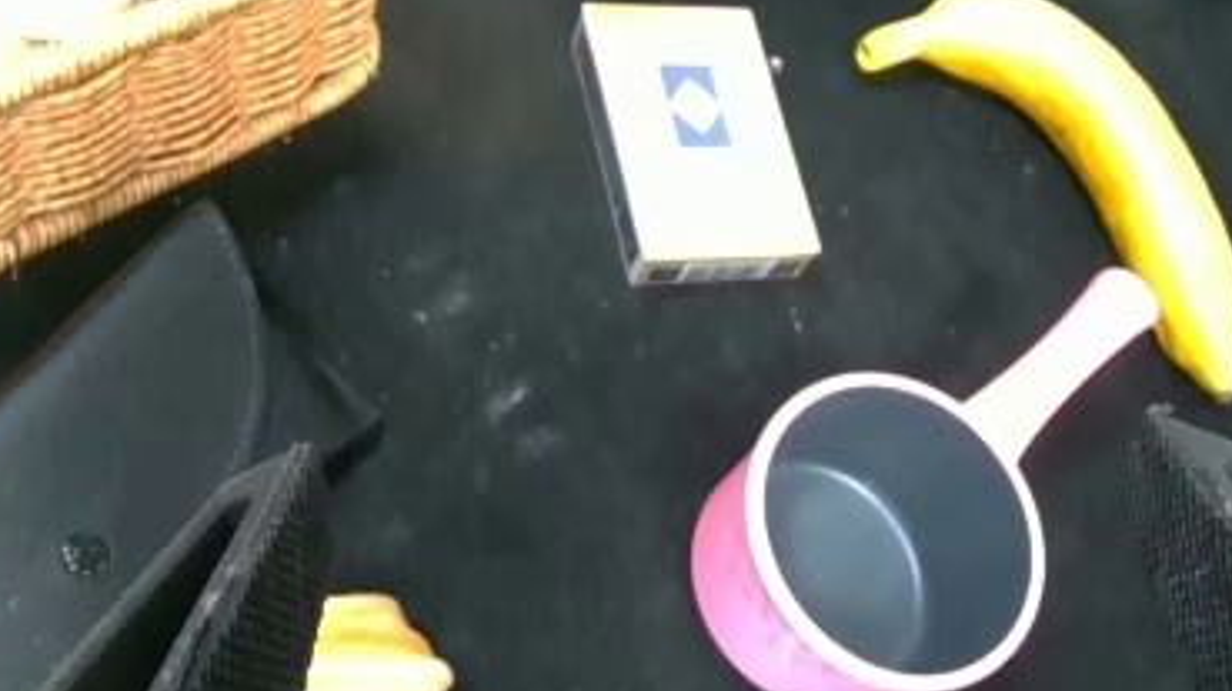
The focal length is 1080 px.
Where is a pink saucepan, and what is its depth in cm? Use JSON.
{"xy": [866, 545], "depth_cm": 33.4}
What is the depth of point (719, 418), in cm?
33.5
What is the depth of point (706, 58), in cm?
35.8
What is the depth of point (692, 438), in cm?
33.0
